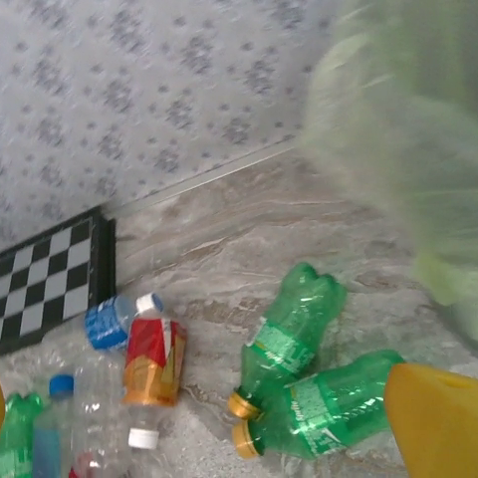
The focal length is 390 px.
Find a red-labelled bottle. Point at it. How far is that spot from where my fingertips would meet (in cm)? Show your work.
Where the fingertips would meet: at (193, 386), depth ≈ 9.3 cm
Red-labelled bottle: at (153, 363), depth ≈ 40.6 cm
Ahead = object depth - fingertip depth = 40.6 - 9.3 = 31.3 cm
Right of the fingertips ≈ -3.8 cm
Down from the fingertips ≈ 9.5 cm
Total distance = √(ahead² + right² + down²) = √(31.3² + (-3.8)² + 9.5²) = 32.9 cm
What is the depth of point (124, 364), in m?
0.45
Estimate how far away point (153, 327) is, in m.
0.42
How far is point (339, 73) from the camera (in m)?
0.17
